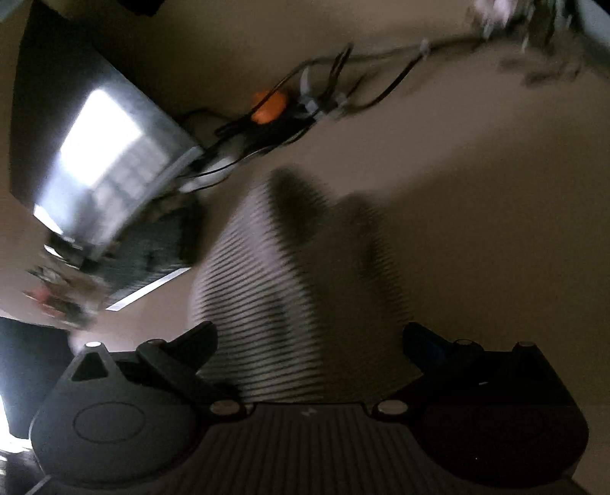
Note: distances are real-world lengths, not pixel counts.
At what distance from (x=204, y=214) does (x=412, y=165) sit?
1.158 ft

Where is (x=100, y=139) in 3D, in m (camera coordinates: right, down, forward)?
(-0.342, -0.192, 0.339)

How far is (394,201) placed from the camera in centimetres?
22.6

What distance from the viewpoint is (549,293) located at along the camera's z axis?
0.398 ft

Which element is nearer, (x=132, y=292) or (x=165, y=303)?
(x=165, y=303)

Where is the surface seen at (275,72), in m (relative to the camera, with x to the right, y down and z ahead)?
(-0.051, -0.275, 0.356)

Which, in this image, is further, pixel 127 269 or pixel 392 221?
pixel 127 269

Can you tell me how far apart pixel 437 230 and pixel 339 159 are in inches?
5.87

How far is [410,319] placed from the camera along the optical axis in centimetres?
17.4

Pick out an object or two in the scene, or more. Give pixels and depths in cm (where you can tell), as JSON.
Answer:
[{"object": "keyboard", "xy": [153, 259], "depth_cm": 44.6}, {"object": "bright screen", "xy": [102, 160], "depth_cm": 38.0}, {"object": "garment", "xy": [266, 304]}]

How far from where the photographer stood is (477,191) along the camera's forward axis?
0.180 metres

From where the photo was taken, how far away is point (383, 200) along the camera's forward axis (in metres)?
0.234

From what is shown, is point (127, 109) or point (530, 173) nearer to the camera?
point (530, 173)

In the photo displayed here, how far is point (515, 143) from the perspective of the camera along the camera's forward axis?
17.1cm

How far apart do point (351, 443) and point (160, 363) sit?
0.196ft

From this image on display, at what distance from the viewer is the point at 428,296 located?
0.173 m

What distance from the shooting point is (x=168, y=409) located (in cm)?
5.1

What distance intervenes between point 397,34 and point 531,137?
0.735 feet
